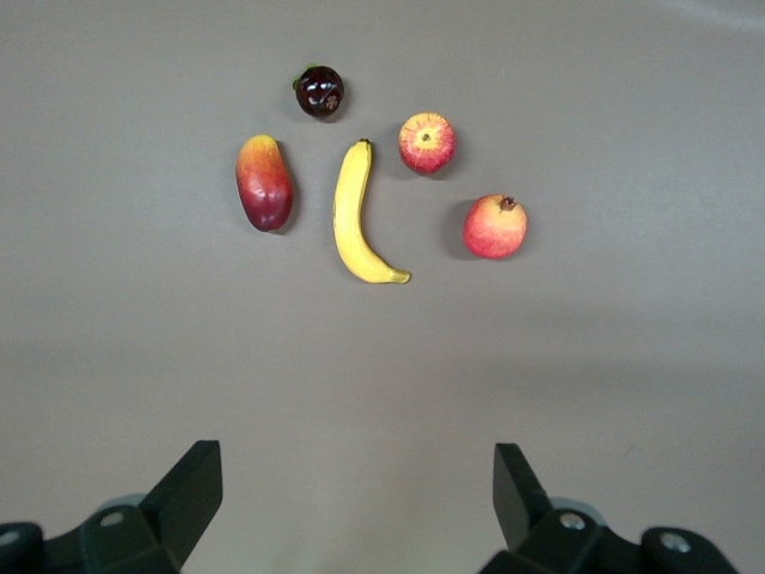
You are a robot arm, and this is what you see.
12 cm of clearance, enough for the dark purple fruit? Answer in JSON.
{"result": true}
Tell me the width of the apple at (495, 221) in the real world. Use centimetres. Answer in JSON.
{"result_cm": 7.2}
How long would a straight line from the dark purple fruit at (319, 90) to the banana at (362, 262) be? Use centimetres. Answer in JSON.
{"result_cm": 21.8}
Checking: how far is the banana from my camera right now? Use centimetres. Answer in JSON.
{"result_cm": 60.0}
